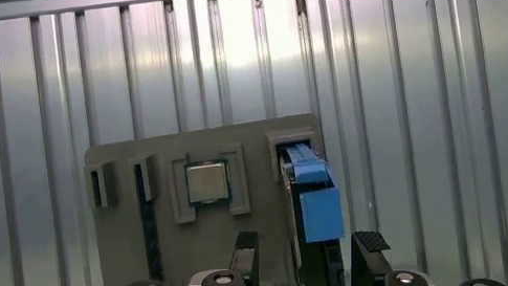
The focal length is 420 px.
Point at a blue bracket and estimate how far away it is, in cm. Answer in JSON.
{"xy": [321, 202], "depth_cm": 21.6}
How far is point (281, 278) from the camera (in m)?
0.36
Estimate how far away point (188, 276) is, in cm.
36.0
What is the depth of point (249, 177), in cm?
36.3
